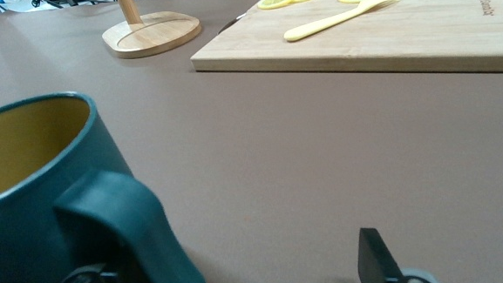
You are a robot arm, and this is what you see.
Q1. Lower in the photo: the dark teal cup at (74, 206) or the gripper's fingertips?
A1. The gripper's fingertips.

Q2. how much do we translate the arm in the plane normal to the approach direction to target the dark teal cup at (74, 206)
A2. Left: 2.2 inches, up: 1.5 inches.

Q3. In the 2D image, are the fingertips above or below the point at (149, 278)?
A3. Above.

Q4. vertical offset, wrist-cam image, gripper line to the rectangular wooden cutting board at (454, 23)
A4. Up: 5.5 inches.

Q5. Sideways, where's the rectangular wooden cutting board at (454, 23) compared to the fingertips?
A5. Right: 7.1 inches.

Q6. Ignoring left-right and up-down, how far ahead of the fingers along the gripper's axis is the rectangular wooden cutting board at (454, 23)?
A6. 7.1 inches.

